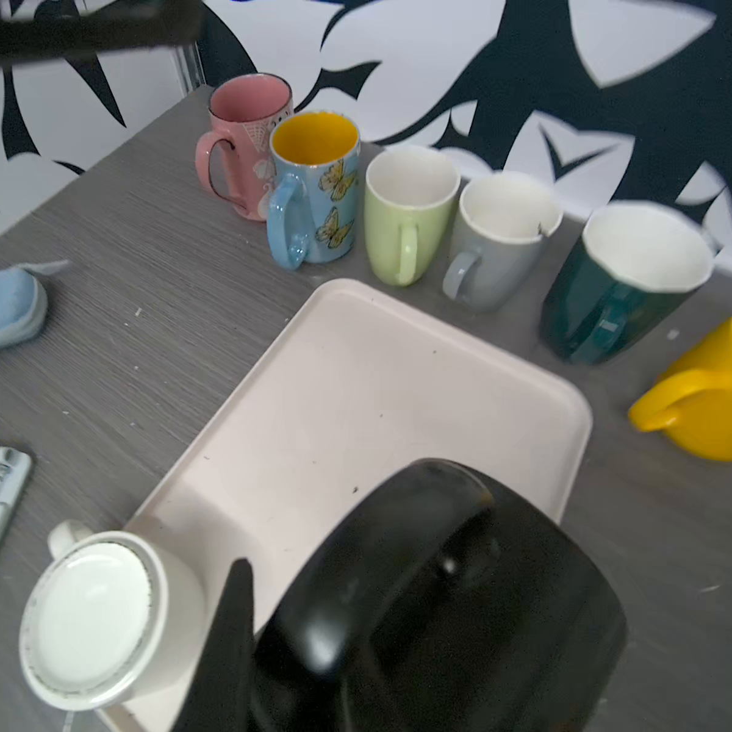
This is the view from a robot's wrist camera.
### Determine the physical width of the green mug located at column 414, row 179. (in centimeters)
7.6 centimeters

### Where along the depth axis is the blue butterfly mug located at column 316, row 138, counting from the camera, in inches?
16.3 inches

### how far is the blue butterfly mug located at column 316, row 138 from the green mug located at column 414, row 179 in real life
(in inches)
4.2 inches

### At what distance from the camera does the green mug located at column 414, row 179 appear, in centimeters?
39.6 centimeters

